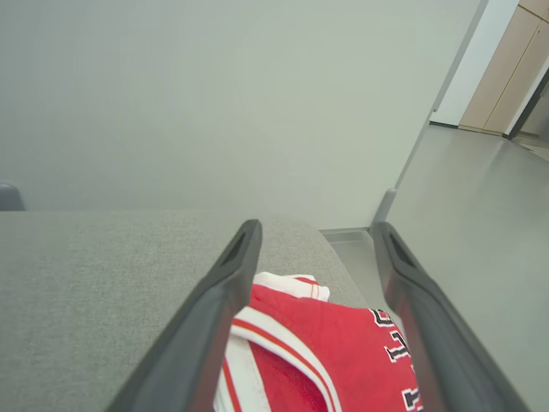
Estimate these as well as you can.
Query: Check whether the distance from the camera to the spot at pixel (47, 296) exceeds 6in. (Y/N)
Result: Y
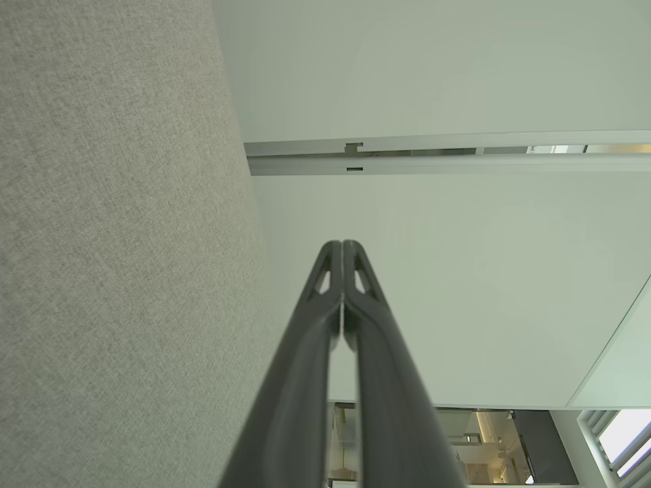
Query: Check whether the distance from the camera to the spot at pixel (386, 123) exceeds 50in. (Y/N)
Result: N
